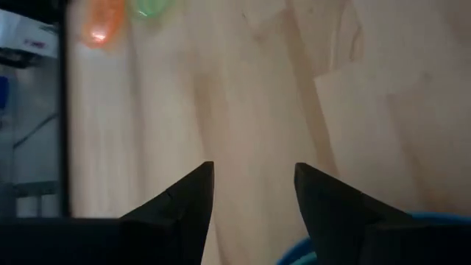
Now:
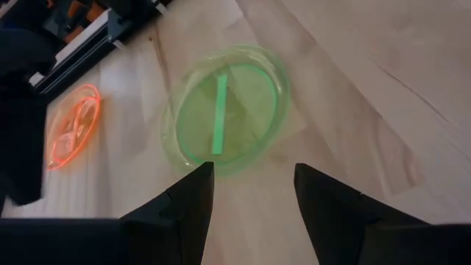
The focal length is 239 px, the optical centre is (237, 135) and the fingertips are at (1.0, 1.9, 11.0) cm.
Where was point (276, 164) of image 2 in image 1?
[257, 43]
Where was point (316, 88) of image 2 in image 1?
out of view
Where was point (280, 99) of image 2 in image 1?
out of view
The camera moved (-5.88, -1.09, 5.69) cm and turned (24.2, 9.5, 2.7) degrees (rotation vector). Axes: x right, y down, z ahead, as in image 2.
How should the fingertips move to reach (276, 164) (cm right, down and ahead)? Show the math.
In image 1: (257, 43)
Lens distortion: small
With the camera's turn undone = (257, 43) rotated by (-24.2, -9.5, -2.7) degrees = (215, 148)
Parallax in x = 215 - 276 = -61 px
Pixels from centre = 215 - 237 = -22 px
Depth = (focal length * move right - pixels from centre * move ahead) / parallax = (239 * (-5.88) - (-22) * 5.69) / (-61) = (-1405.32 - (-125.18)) / (-61) = -1280.14 / (-61) = 21.0 cm
Right of the camera = (x - centre x) * depth / focal length = (276 - 237) * 21.0 / 239 = 3.4 cm
Down from the camera = (y - centre y) * depth / focal length = (164 - 135) * 21.0 / 239 = 2.5 cm
From the fingertips = (right, down, depth) - fingertips = (3.4, 2.5, 21.0) - (1.0, 1.9, 11.0) = (2.4, 0.6, 10.0) cm
Between the fingers? no
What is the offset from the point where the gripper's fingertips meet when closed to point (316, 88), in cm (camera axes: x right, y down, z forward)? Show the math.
In image 1: out of view, so can't triangulate
Depth by eye ≈ 21.9 cm
Right of the camera = (x - centre x) * depth / focal length = (316 - 237) * 21.9 / 239 = 7.2 cm
Down from the camera = (y - centre y) * depth / focal length = (88 - 135) * 21.9 / 239 = -4.3 cm
From the fingertips = (right, down, depth) - fingertips = (7.2, -4.3, 21.9) - (1.0, 1.9, 11.0) = (6.2, -6.2, 10.9) cm
Between the fingers? no
